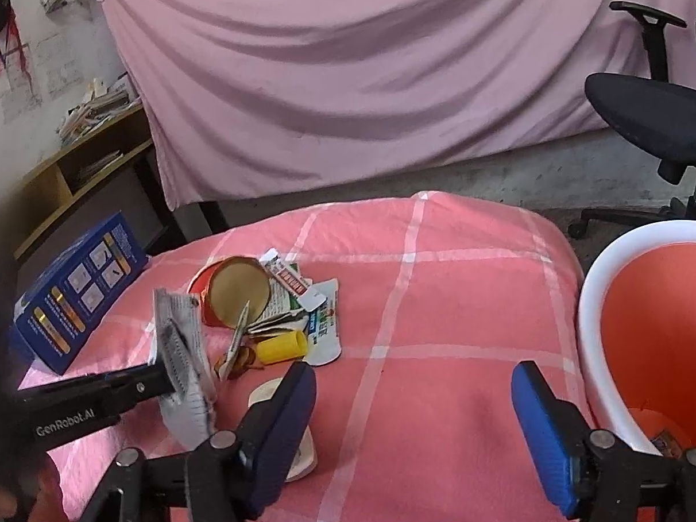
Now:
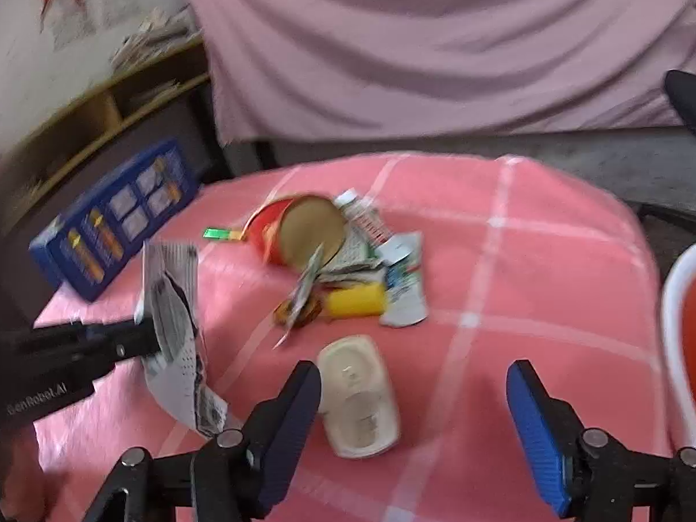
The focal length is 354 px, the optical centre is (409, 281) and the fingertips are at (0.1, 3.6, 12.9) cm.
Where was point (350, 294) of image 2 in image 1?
[274, 342]
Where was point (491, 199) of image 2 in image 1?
[403, 236]
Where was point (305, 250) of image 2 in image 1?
[234, 309]
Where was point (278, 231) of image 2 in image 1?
[208, 296]
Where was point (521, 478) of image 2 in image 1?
[432, 487]
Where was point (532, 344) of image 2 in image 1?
[440, 366]
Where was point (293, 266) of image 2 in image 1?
[227, 324]
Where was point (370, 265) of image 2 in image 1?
[293, 313]
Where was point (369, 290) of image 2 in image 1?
[290, 337]
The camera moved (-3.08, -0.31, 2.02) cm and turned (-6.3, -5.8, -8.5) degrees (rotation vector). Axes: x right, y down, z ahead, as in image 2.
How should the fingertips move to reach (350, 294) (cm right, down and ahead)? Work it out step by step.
In image 1: (274, 342)
Lens distortion: too large to triangulate
Depth by eye ≈ 18.4 cm
Right of the camera = (x − centre x) × depth / focal length = (350 − 409) × 18.4 / 354 = -3.1 cm
Down from the camera = (y − centre y) × depth / focal length = (294 − 281) × 18.4 / 354 = 0.7 cm
From the fingertips = (right, down, depth) − fingertips = (-3.1, 0.7, 18.4) − (0.1, 3.6, 12.9) = (-3.2, -2.9, 5.5) cm
Is that point where the fingertips would close? no
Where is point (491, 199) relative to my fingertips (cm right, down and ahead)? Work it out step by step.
In image 1: (403, 236)
Lens distortion: too large to triangulate
Depth by eye ≈ 26.3 cm
Right of the camera ≈ 6.3 cm
Down from the camera ≈ -6.3 cm
From the fingertips = (right, down, depth) − fingertips = (6.3, -6.3, 26.3) − (0.1, 3.6, 12.9) = (6.2, -9.9, 13.4) cm
Is that point where the fingertips would close? no
